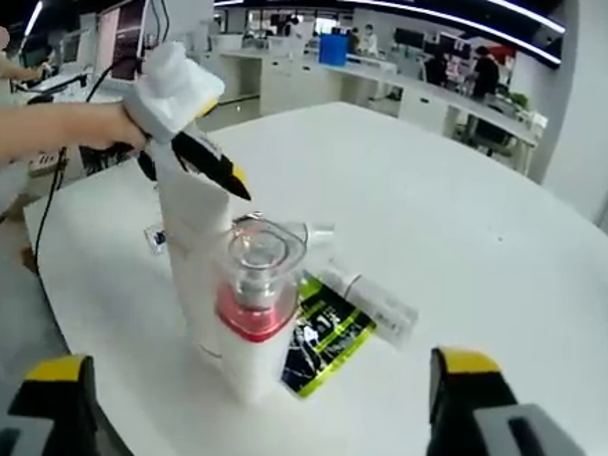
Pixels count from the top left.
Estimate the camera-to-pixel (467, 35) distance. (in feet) ~11.8 ft
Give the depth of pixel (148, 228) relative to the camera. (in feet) ~1.2 ft
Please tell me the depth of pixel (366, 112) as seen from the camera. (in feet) ~3.4 ft
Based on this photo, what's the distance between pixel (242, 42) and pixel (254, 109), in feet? ~3.3 ft
